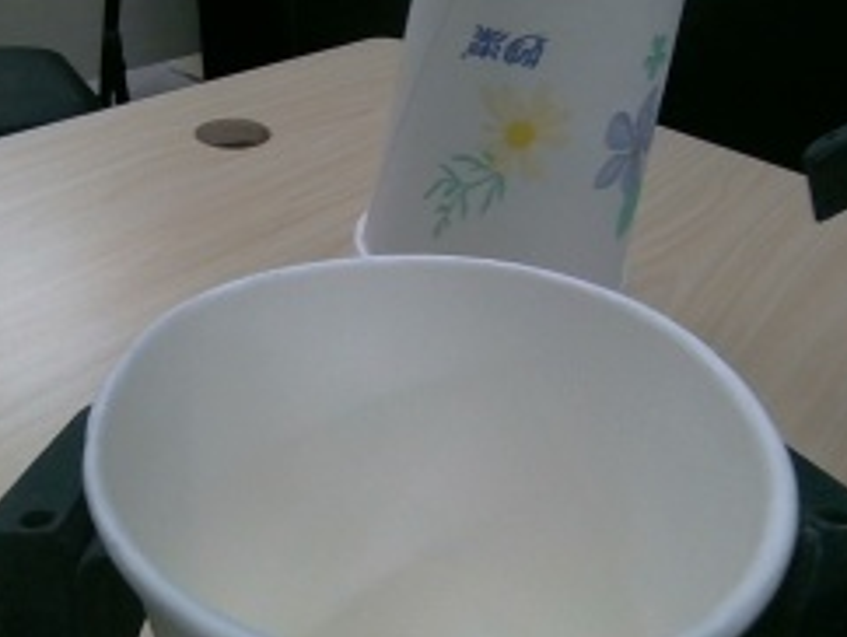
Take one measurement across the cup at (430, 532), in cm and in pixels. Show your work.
Real span ≈ 5.9 cm
Edge pixels: (99, 532), (792, 532)
Span in pixels = 792 - 99 = 693 px
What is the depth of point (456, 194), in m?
0.166
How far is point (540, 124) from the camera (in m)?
0.153
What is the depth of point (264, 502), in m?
0.102
